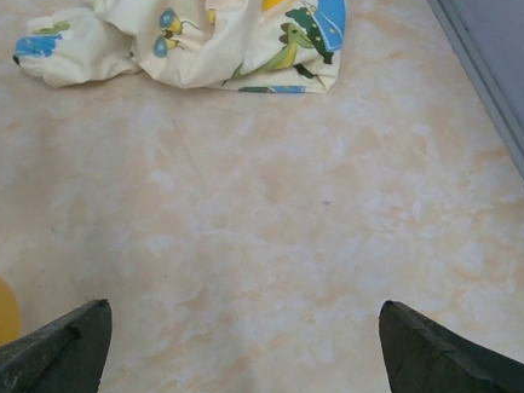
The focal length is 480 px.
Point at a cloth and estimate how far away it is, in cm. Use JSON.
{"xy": [248, 22], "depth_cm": 37.3}
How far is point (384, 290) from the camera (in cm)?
35.8
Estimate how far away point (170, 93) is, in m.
0.425
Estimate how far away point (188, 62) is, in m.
0.389
